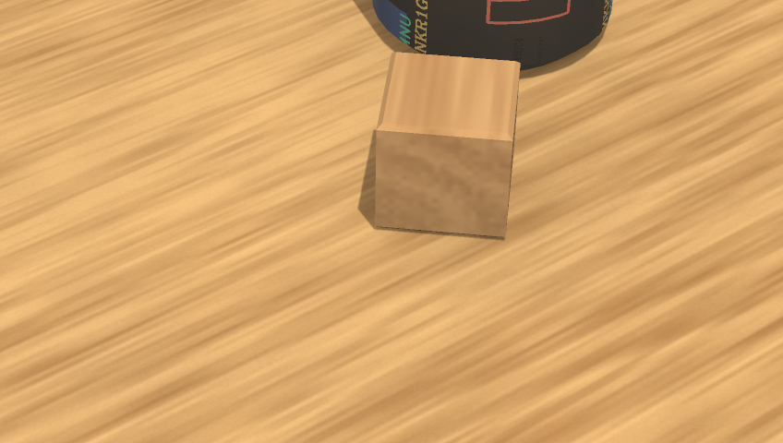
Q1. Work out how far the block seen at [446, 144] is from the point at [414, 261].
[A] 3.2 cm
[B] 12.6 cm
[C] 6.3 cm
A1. [A]

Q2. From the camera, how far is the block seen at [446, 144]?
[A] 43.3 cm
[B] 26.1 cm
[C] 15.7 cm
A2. [A]

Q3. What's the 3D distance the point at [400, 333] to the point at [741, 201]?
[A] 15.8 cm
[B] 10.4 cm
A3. [B]

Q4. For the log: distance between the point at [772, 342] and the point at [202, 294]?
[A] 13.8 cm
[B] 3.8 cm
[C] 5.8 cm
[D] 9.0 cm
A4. [A]

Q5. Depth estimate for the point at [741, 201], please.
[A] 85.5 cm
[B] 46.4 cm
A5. [B]

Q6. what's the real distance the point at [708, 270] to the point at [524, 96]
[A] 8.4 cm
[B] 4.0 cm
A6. [A]

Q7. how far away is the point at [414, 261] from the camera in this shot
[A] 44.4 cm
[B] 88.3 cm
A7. [A]

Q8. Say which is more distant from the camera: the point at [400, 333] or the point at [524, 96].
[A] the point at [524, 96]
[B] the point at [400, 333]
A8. [A]

